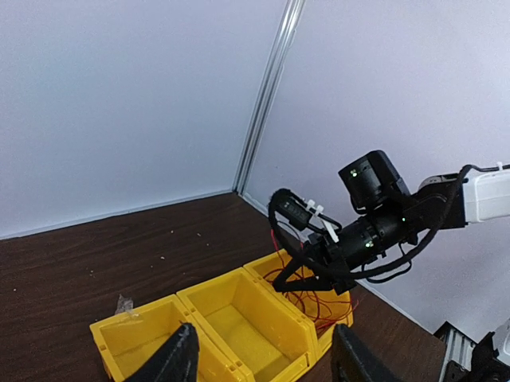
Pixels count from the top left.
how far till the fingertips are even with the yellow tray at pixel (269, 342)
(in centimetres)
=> Roughly 18.5 centimetres ahead of the tips.
